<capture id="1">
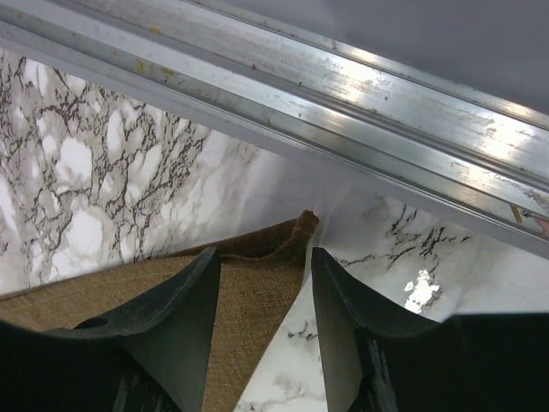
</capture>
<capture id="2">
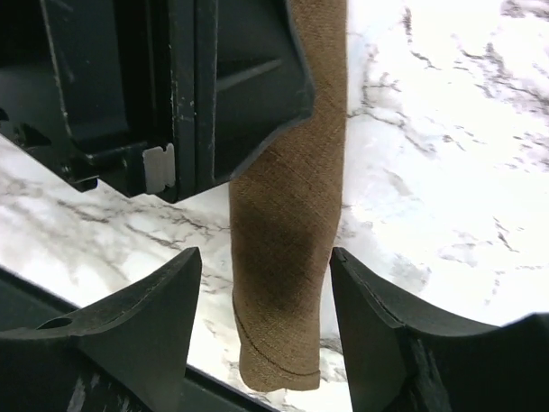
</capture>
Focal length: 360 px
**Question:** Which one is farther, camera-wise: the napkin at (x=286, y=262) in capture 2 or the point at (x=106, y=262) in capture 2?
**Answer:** point at (x=106, y=262) in capture 2

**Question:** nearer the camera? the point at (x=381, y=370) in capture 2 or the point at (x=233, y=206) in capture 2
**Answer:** point at (x=381, y=370) in capture 2

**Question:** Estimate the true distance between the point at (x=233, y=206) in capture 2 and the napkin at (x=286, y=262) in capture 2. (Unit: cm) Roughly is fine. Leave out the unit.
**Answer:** 3

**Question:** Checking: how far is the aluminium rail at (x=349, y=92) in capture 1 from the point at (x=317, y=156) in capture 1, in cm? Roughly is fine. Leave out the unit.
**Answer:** 4

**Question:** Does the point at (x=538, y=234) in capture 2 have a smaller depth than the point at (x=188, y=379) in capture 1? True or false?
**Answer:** false

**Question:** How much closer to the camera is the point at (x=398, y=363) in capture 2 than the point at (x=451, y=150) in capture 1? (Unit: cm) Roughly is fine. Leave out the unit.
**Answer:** 8

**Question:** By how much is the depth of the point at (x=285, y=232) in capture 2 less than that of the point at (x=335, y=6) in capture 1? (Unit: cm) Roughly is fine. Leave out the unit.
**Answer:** 2

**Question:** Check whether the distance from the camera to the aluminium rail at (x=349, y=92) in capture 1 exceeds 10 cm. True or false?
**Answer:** true

